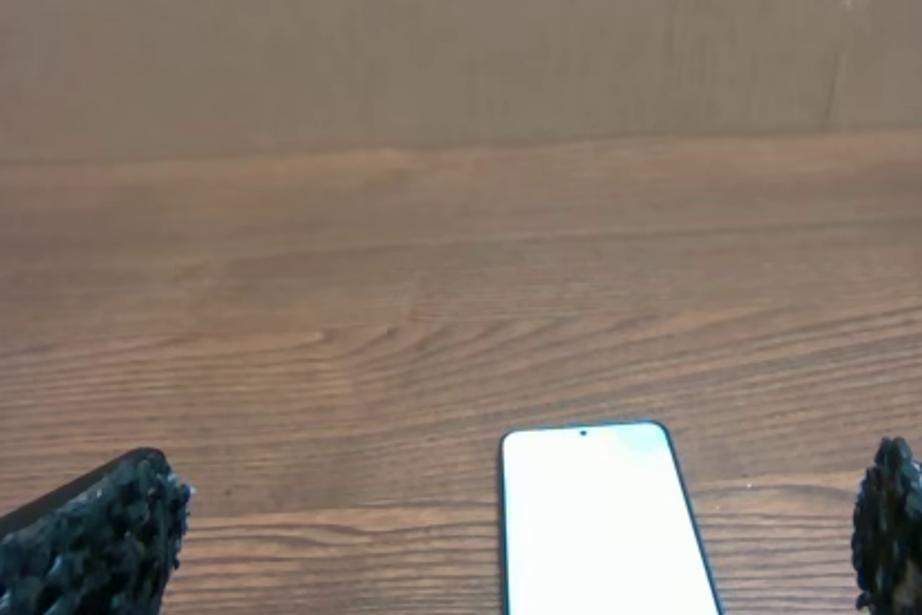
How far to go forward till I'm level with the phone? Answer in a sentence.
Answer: The forward offset of the phone from the gripper's fingertips along the gripper's pointing direction is 119 millimeters.
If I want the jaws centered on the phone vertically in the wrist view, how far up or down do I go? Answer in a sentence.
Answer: To bring the jaws onto the phone vertically in the wrist view, the gripper should travel 154 millimeters down.
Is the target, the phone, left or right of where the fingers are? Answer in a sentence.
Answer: From the hand's current position, the phone is to the right.
